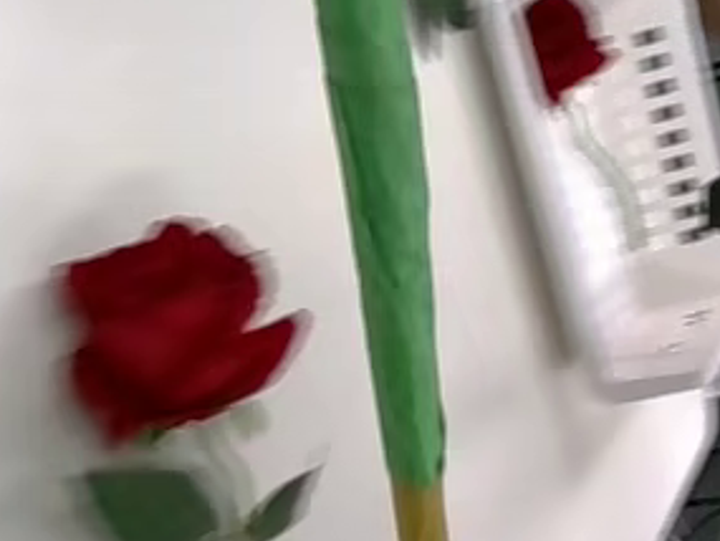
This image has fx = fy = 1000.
What gripper opening do I need for the red flower (cm)? Return JSON. -> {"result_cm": 4.9}
Along its longest axis, how long is the red flower (cm)? Return JSON. -> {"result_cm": 7.5}
Along the viewing direction, how far away is the red flower (cm)? Return JSON. -> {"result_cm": 78.5}
